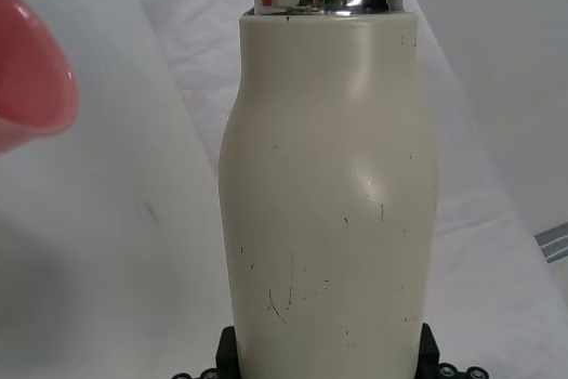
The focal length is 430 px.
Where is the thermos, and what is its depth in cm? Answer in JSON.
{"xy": [328, 214], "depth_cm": 11.1}
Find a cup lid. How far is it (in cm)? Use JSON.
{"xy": [8, 65], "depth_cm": 16.4}
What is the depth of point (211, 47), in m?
0.565
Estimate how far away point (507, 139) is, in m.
0.716
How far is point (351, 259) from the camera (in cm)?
11.7
